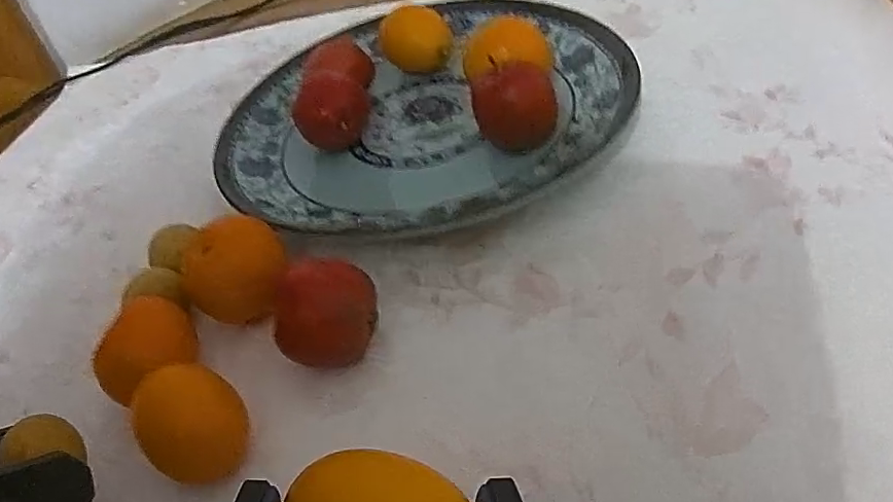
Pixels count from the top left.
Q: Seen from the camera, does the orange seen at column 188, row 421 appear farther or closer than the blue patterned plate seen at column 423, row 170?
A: Closer
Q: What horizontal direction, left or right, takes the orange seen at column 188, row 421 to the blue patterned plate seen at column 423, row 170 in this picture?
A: Right
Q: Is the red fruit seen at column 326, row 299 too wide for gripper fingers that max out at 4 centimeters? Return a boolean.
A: False
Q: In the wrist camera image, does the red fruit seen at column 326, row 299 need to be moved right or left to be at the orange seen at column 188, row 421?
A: Left
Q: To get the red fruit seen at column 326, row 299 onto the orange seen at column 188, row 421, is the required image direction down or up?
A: Down
